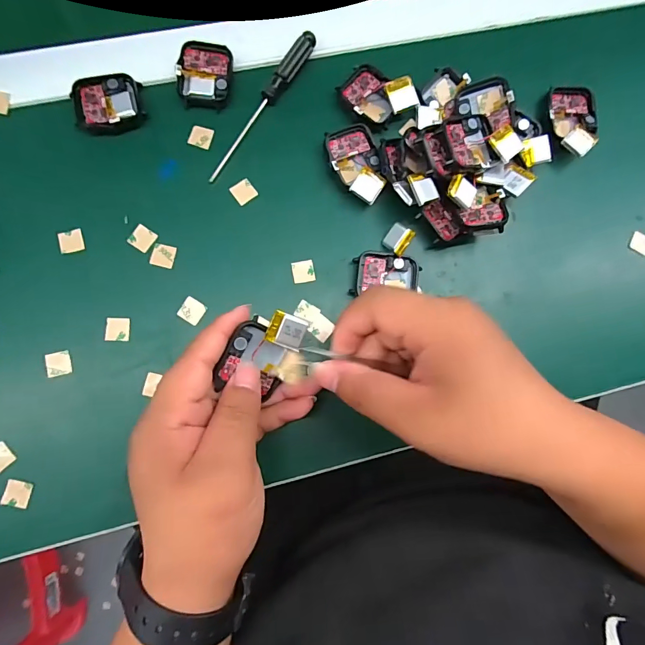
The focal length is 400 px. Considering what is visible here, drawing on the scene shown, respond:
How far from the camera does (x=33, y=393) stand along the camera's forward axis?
26.1 cm

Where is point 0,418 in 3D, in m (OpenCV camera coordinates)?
(-0.207, 0.062, 0.258)

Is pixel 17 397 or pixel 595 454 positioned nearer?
pixel 595 454

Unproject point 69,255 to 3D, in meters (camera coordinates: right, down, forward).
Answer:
(-0.173, -0.046, 0.274)

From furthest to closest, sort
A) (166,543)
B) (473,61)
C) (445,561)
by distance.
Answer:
(473,61) > (445,561) > (166,543)

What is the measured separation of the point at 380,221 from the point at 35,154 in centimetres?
24.4

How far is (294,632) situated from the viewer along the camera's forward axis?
22.1cm

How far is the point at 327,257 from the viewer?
288mm

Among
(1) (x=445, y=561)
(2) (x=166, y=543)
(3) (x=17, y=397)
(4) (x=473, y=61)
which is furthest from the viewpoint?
(4) (x=473, y=61)

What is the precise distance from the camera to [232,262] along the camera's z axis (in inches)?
11.18

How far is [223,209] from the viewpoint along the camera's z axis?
0.941ft

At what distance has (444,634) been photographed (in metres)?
0.207

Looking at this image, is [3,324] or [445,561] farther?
[3,324]

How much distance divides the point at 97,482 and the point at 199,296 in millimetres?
140

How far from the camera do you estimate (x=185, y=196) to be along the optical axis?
11.18 inches

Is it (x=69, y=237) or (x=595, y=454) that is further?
(x=69, y=237)

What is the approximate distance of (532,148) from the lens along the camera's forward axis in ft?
0.965

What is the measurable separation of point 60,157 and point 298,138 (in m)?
0.165

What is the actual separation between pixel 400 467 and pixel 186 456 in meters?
0.153

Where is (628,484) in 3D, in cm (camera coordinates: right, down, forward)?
(14.6, 7.7, 19.0)

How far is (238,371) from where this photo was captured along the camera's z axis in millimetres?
229

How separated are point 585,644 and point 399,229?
0.251 metres

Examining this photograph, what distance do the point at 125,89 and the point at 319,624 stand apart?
14.42 inches
